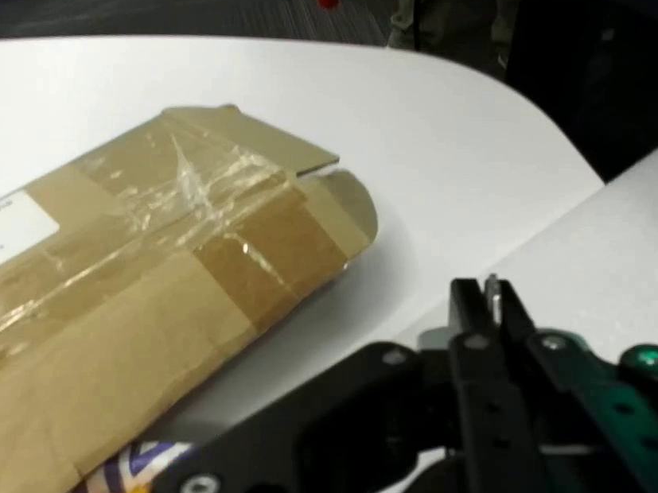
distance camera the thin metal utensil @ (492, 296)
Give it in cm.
Approx. 14.9 centimetres.

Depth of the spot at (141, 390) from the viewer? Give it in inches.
Approx. 8.0 inches.

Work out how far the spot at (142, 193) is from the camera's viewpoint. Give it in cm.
Approx. 26.4 centimetres.

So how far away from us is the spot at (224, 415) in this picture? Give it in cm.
Approx. 25.9 centimetres.

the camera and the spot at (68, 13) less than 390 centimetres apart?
Yes.

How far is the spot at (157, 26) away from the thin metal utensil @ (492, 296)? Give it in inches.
Approx. 90.1 inches.

